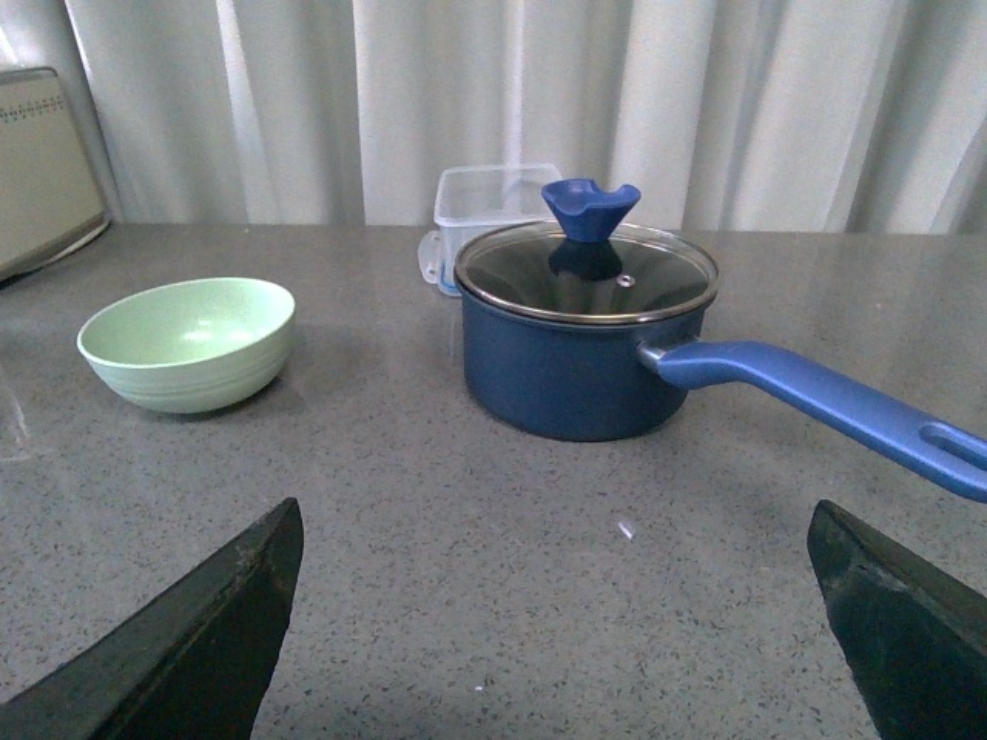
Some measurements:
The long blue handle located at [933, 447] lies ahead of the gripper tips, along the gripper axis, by 111mm.
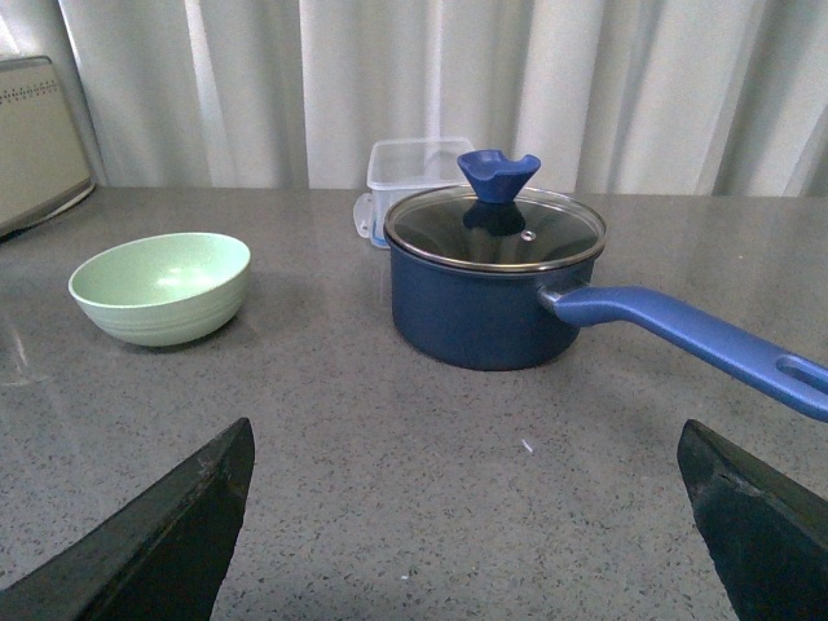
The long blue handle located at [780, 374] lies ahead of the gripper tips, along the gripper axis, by 112mm.
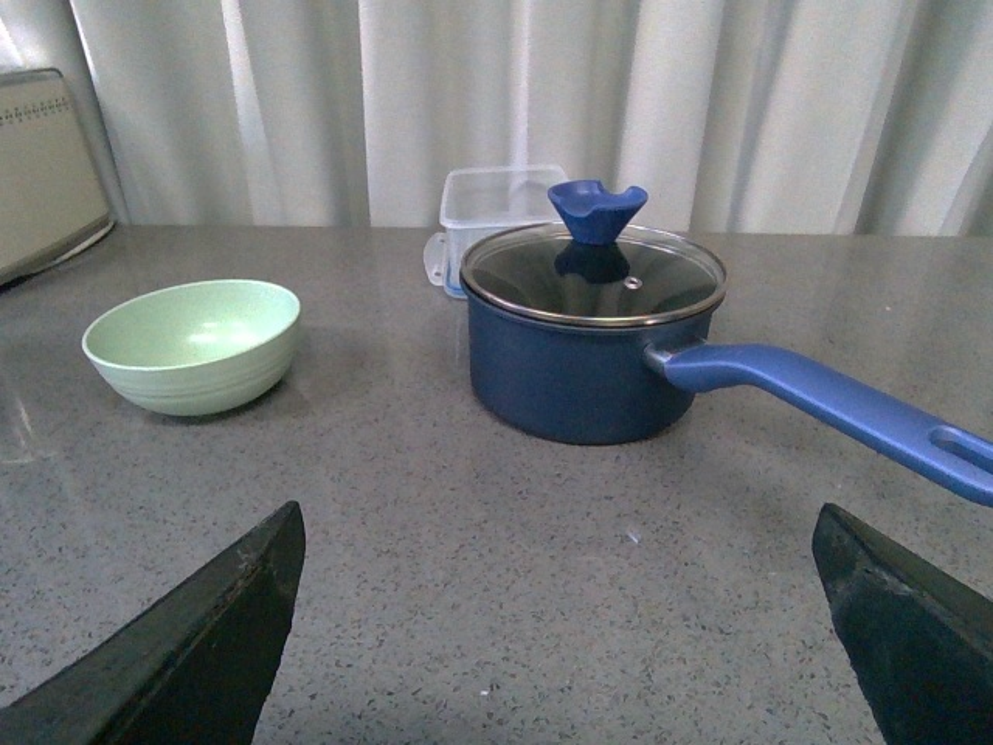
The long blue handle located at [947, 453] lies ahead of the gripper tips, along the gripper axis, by 109mm.
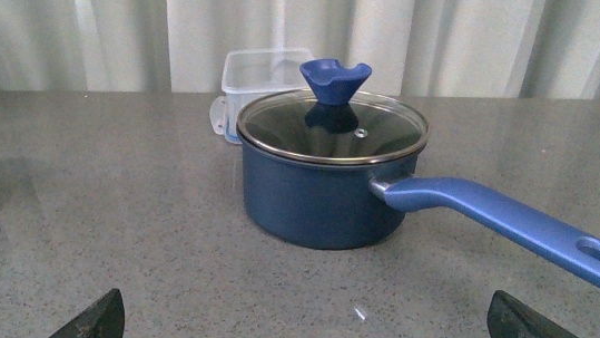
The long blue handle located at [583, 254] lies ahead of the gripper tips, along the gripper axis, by 108mm.
